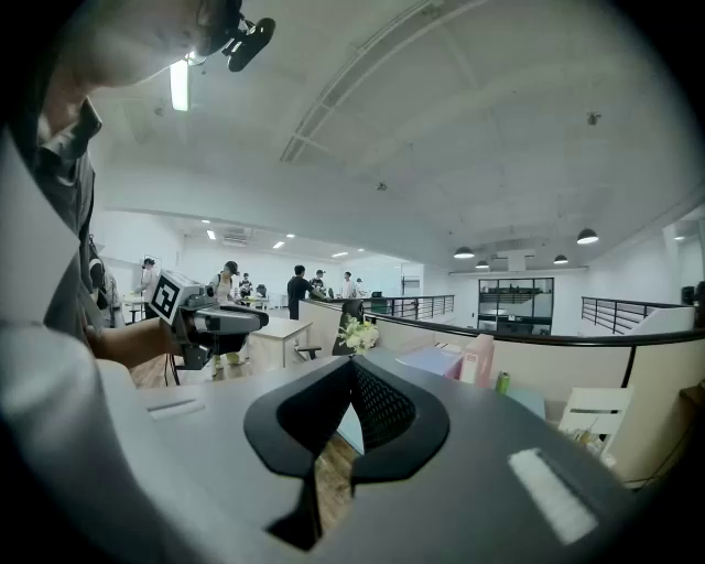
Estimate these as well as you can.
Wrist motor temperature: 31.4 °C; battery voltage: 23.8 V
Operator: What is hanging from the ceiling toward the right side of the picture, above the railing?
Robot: They are dome-shaped pendant lamps.
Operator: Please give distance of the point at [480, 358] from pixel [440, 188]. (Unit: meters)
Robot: approx. 3.59 metres
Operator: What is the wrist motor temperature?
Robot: 31.4 °C
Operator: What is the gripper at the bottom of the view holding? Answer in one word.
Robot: Nothing
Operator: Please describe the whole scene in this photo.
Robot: This is a fisheye view of a large, bright indoor space with white walls and a high white ceiling. A person close to the camera on the left has a device with a black-and-white square marker at their hand, and several people stand near tables in the background. Low partitions, dark railings and desks with assorted items fill the middle and right.
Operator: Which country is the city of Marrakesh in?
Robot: Morocco
